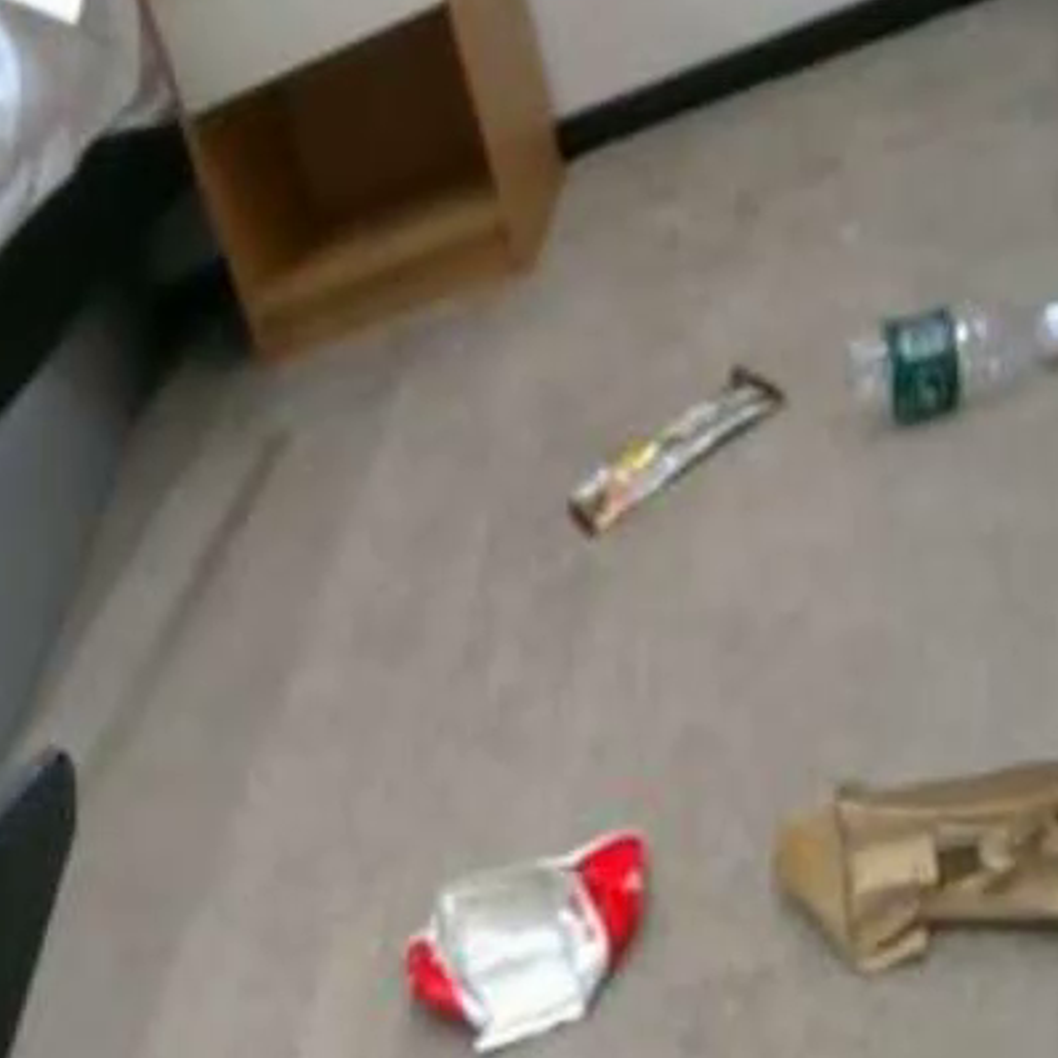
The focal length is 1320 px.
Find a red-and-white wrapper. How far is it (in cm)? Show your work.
Location: (527, 937)
Endpoints: (410, 985), (644, 914)
Span in pixels = sqrt((644 - 410)**2 + (985 - 914)**2) = 245 px
True span ~ 14.8 cm
Depth = focal length * true span / span in pixels = 1320 * 14.8 / 245 = 79.7 cm
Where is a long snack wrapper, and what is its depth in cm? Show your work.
Location: (673, 447)
Endpoints: (574, 521), (768, 381)
Span in pixels = sqrt((768 - 574)**2 + (521 - 381)**2) = 239 px
True span ~ 21.2 cm
Depth = focal length * true span / span in pixels = 1320 * 21.2 / 239 = 117.1 cm
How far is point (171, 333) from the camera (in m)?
2.070
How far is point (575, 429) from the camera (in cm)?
131.2
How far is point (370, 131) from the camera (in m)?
1.924
